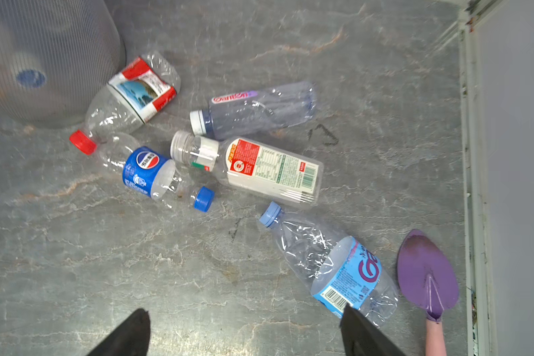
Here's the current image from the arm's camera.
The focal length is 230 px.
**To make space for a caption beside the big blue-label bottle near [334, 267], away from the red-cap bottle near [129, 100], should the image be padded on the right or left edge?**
right

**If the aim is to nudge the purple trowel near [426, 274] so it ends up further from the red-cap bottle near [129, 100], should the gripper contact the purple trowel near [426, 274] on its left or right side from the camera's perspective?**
left

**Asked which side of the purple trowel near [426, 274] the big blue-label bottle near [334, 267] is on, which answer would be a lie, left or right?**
right

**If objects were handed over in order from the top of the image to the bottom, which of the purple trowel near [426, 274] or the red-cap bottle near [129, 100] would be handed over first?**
the red-cap bottle

